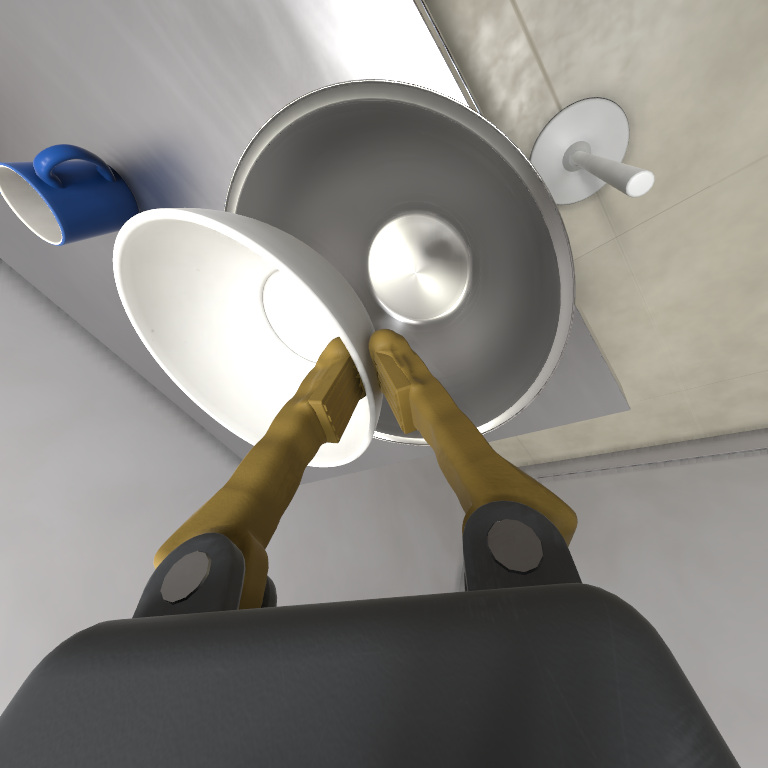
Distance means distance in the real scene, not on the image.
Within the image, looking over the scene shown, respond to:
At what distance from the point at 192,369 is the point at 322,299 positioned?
0.142 meters

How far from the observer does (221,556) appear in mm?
60

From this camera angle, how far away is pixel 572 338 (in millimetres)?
292

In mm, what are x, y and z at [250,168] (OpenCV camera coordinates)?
(-84, -135, 182)

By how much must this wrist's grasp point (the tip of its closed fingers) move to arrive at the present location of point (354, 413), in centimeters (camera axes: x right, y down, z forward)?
(-1.2, 3.0, 5.1)

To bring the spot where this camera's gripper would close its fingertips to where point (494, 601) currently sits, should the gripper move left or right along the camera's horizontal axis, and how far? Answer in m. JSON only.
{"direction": "right", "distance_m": 0.022}

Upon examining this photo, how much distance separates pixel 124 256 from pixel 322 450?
14.0cm

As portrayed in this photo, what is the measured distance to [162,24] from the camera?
0.255 m

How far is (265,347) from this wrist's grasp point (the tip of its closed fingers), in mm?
113

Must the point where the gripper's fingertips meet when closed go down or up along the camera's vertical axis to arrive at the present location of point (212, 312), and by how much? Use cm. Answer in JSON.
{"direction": "up", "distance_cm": 3.5}

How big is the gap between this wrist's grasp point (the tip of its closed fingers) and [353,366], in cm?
1.5

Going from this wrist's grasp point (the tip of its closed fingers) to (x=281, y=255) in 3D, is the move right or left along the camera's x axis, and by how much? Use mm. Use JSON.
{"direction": "left", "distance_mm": 28}

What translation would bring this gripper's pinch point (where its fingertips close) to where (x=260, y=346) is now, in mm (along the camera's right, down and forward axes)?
(-83, -16, 77)

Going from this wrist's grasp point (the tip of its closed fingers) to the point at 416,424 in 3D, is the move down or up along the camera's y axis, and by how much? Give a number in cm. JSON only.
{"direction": "down", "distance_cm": 2.6}

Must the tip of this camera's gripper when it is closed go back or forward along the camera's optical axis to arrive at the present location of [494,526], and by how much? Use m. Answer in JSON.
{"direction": "back", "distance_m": 0.080}

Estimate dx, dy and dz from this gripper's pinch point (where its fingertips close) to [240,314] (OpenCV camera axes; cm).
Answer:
(-9.0, -3.6, 6.3)

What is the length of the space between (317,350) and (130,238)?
110 mm

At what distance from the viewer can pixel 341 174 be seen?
0.231 meters

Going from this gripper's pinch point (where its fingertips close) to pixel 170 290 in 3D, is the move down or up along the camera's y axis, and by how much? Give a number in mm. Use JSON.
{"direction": "up", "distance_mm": 42}

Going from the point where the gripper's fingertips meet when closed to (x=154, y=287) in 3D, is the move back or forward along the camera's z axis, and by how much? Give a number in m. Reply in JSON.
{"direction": "forward", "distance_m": 0.023}
